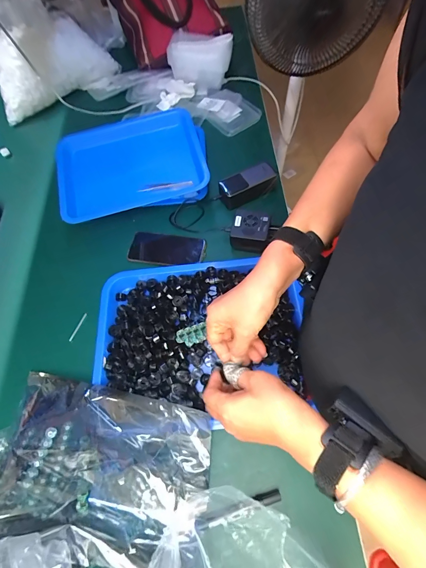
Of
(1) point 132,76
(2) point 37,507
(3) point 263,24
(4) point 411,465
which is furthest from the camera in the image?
(1) point 132,76

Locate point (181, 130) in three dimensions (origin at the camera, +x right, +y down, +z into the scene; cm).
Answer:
(-7.9, -38.0, 73.1)

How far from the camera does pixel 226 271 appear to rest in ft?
1.953

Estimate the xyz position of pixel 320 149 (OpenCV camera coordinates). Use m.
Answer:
(0.581, -0.726, 1.595)

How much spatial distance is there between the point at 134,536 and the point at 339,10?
1103 millimetres

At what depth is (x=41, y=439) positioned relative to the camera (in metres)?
0.449

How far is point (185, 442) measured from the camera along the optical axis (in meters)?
0.452

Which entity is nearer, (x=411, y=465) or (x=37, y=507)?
(x=411, y=465)

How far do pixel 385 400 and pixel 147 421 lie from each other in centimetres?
34.4

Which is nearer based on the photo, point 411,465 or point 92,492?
point 411,465

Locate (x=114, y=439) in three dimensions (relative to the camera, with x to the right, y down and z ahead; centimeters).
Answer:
(-15.9, 25.1, 47.4)

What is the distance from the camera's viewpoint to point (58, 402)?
19.68 inches

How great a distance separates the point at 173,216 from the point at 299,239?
16.00 inches

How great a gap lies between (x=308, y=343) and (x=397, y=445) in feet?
0.443

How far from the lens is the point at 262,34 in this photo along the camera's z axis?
2.164 ft

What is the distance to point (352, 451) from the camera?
24.7cm

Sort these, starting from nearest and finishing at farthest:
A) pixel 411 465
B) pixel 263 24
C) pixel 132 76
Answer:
pixel 411 465 < pixel 263 24 < pixel 132 76

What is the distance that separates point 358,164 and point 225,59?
69.5 centimetres

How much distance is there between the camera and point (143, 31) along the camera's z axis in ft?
2.796

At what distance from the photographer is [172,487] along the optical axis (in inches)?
17.57

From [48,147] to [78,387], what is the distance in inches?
26.48

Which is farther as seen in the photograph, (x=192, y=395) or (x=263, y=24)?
(x=263, y=24)

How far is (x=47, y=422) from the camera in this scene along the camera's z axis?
0.458 meters
